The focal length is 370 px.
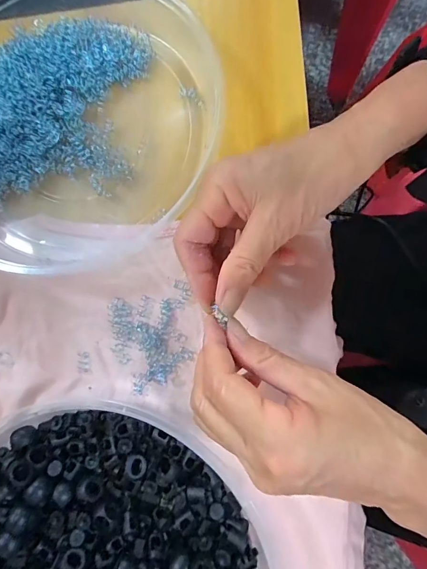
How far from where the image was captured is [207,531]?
0.251 metres

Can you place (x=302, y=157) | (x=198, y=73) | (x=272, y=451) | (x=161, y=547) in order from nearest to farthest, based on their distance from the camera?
(x=272, y=451) < (x=302, y=157) < (x=161, y=547) < (x=198, y=73)

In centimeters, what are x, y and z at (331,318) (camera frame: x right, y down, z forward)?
(8.2, 2.3, 26.5)

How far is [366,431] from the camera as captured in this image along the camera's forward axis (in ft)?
0.600

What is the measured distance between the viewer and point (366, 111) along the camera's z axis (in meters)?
0.197

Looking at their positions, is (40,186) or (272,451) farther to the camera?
(40,186)

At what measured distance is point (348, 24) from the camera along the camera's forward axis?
2.071 feet

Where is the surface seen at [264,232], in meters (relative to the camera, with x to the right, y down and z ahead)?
(0.027, -0.029, 0.198)

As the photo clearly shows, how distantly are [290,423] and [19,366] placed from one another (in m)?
0.207

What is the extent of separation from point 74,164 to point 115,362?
15.5 centimetres

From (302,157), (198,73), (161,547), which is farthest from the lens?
(198,73)

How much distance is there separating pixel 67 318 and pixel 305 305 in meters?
0.177

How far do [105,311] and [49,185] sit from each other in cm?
10.9

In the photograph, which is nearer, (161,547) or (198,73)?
(161,547)

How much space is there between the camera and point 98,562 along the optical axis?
0.799 ft

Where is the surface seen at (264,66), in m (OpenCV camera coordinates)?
(0.039, -0.171, 0.278)

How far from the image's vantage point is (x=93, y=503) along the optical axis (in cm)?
24.3

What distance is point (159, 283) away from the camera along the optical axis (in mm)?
271

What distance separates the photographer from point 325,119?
32.10 inches

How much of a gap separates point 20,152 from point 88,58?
92 millimetres

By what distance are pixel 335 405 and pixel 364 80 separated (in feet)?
2.832

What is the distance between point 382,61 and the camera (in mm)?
809
